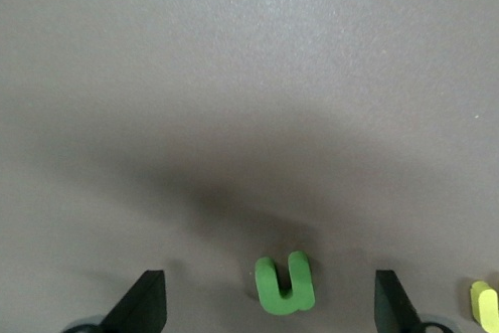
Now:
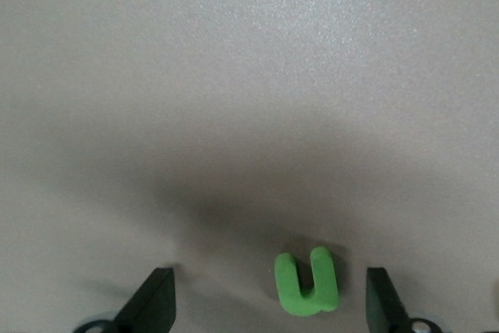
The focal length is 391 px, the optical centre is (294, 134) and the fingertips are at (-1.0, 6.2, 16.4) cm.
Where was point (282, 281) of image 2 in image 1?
[262, 283]
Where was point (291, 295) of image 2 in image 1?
[270, 295]
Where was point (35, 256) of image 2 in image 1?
[35, 247]
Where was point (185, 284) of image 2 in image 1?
[178, 276]
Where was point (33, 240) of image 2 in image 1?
[33, 233]
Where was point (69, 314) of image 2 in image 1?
[67, 305]
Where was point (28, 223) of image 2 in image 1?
[28, 216]
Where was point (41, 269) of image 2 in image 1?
[40, 260]
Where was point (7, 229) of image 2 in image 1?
[7, 222]
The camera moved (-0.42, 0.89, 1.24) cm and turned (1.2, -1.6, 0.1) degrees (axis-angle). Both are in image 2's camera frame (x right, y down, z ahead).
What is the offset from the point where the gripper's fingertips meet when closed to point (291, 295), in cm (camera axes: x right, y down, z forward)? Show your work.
In image 1: (270, 295)
Lens distortion: small
Corrected for the turn = (270, 295) rotated by (-1.2, 1.6, -0.1) degrees = (281, 304)
Shift in x = 281 - 291 = -10 px
Pixels from centre = 281 - 294 = -13 px
Depth = (focal length * move right - pixels from centre * move ahead) / shift = (391 * (-0.42) - (-13) * 1.24) / (-10) = (-164.22 - (-16.12)) / (-10) = -148.1 / (-10) = 14.8 cm
Right of the camera = (x - centre x) * depth / focal length = (291 - 294) * 14.8 / 391 = -0.1 cm
Down from the camera = (y - centre y) * depth / focal length = (295 - 134) * 14.8 / 391 = 6.1 cm
Offset = (right, down, depth) - fingertips = (-0.1, 6.1, 14.8) - (-1.0, 6.2, 16.4) = (0.9, -0.1, -1.6) cm
Between the fingers? yes
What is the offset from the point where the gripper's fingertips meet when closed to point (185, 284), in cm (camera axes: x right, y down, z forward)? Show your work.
In image 1: (178, 276)
Lens distortion: small
Corrected for the turn = (178, 276) rotated by (-1.2, 1.6, -0.1) degrees = (189, 284)
Shift in x = 189 - 185 = 4 px, too small to triangulate
Depth: about 15.5 cm
Right of the camera = (x - centre x) * depth / focal length = (185 - 294) * 15.5 / 391 = -4.3 cm
Down from the camera = (y - centre y) * depth / focal length = (284 - 134) * 15.5 / 391 = 5.9 cm
Offset = (right, down, depth) - fingertips = (-4.3, 5.9, 15.5) - (-1.0, 6.2, 16.4) = (-3.3, -0.3, -0.9) cm
Between the fingers? maybe
